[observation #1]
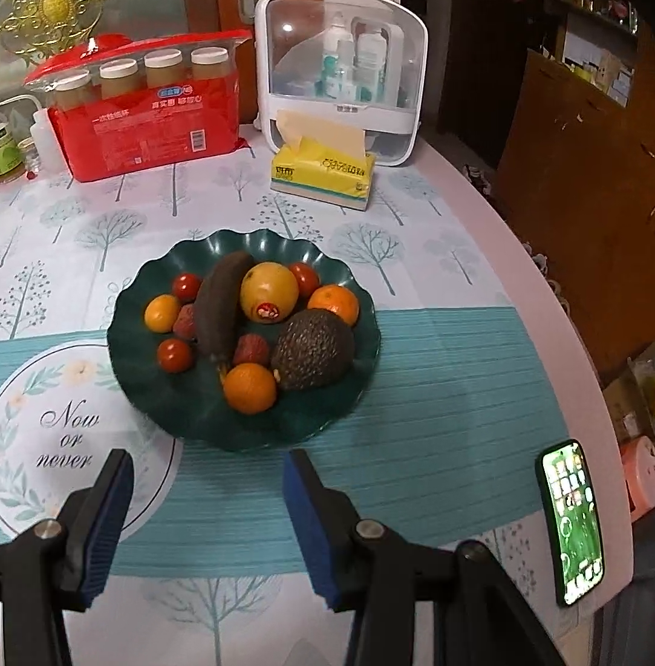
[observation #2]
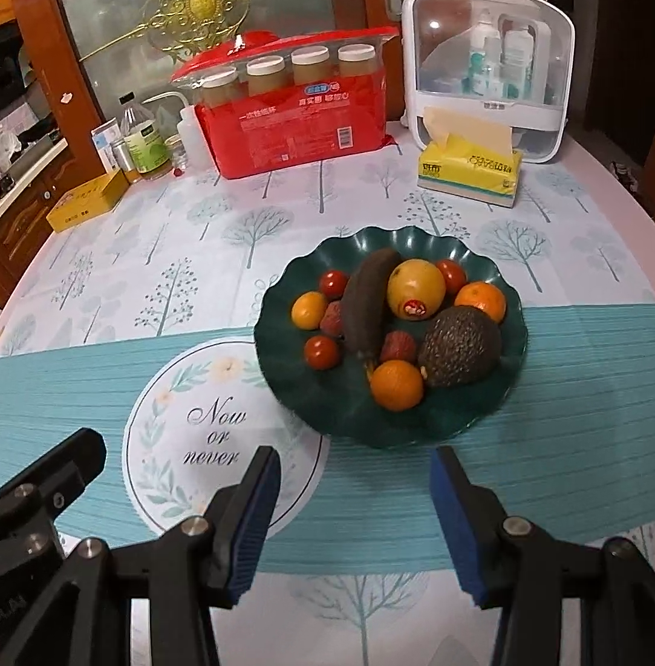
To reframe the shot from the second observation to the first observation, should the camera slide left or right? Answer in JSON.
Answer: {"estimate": "right"}
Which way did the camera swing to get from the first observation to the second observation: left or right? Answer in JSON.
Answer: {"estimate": "left"}
